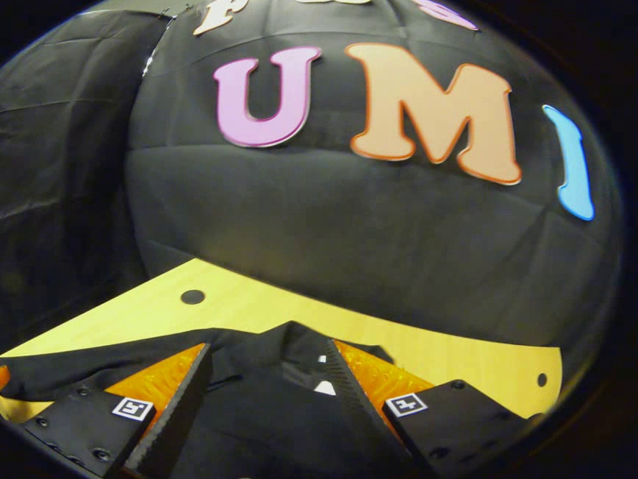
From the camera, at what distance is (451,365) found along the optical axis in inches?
13.01

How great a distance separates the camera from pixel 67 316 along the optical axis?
49.0cm

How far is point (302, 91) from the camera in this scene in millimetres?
427

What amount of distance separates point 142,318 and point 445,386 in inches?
17.38

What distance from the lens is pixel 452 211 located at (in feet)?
1.342

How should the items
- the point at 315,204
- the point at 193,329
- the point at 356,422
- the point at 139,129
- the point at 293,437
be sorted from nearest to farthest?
the point at 356,422 → the point at 293,437 → the point at 193,329 → the point at 315,204 → the point at 139,129

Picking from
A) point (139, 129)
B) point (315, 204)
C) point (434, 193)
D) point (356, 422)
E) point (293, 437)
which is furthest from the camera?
point (139, 129)

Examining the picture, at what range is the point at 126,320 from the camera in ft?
0.973

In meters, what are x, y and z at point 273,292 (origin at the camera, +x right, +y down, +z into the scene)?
(-0.091, 0.123, 0.482)

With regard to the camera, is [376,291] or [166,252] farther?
[166,252]

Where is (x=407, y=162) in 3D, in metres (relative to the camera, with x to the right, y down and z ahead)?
(0.171, -0.162, 0.414)

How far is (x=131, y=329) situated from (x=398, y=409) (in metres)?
0.412

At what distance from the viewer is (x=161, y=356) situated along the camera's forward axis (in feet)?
0.813

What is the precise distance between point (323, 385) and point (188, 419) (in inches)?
9.26

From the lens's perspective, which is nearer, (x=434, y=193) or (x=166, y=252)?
(x=434, y=193)

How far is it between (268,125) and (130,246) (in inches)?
27.32

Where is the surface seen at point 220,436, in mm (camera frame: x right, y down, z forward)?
(-86, 228, 151)

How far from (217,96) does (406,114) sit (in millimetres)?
449

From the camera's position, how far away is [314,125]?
17.58 inches

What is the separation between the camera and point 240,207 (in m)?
0.543

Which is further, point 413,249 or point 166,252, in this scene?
point 166,252

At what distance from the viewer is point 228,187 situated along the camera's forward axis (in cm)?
54.0

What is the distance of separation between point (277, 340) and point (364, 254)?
0.257 meters
